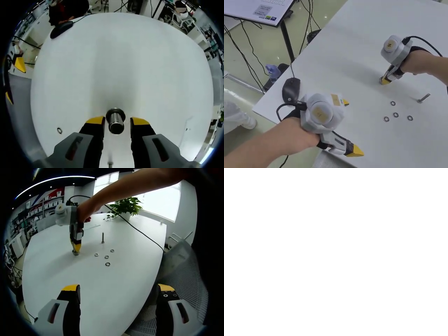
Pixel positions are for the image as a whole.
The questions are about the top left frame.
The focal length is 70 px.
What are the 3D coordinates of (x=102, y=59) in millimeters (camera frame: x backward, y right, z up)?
(-158, -25, 59)

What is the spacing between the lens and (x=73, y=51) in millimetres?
162

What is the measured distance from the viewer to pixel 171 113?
13.9cm

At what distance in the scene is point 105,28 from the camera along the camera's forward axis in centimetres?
17.6

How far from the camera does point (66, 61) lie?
15.7cm

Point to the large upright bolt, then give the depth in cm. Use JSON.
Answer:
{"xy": [115, 121], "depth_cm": 8.1}

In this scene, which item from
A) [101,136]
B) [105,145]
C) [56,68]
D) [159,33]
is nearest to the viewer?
[101,136]

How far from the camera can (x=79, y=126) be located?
0.132 metres

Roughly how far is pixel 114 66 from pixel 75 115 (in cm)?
13.6

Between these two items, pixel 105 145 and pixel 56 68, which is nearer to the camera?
pixel 105 145

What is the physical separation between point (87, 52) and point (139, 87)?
0.478 ft

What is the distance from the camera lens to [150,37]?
0.174 metres

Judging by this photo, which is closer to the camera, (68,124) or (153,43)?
(68,124)

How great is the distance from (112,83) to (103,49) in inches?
3.42

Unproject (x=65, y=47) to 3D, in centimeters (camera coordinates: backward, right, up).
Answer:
(-16.5, -14.8, 11.5)

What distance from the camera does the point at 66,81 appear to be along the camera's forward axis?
0.487 ft

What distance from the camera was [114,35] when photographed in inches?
6.74

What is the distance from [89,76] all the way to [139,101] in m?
0.115
